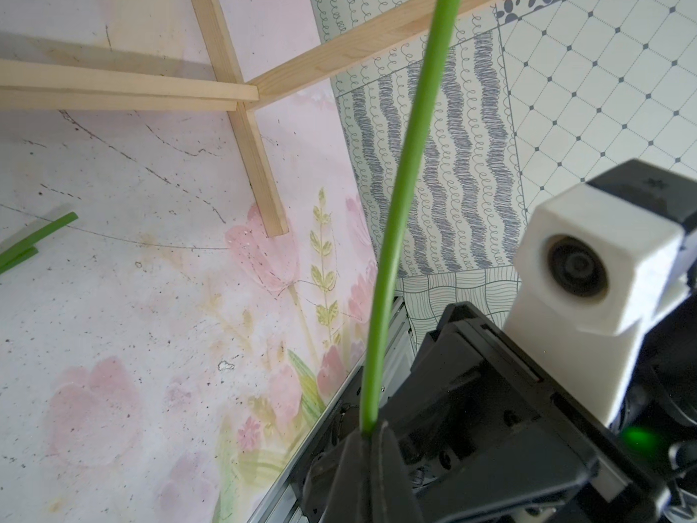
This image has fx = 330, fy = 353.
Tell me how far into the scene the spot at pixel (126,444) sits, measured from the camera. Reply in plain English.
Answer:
In camera coordinates, the spot at pixel (126,444) has a depth of 25 cm.
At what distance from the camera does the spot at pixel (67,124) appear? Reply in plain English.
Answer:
The camera sees the spot at pixel (67,124) at a depth of 24 cm.
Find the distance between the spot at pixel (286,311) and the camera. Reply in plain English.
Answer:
The depth of the spot at pixel (286,311) is 40 cm.
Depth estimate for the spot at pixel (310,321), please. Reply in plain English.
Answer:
In this image, the depth of the spot at pixel (310,321) is roughly 44 cm.
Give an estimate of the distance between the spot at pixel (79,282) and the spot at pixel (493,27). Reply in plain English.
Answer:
The segment joining the spot at pixel (79,282) and the spot at pixel (493,27) has a length of 58 cm.
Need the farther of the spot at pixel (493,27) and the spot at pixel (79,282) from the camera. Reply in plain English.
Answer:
Seen from the camera, of the spot at pixel (493,27) and the spot at pixel (79,282) the further one is the spot at pixel (493,27).
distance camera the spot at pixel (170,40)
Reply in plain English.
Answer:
The camera sees the spot at pixel (170,40) at a depth of 31 cm.
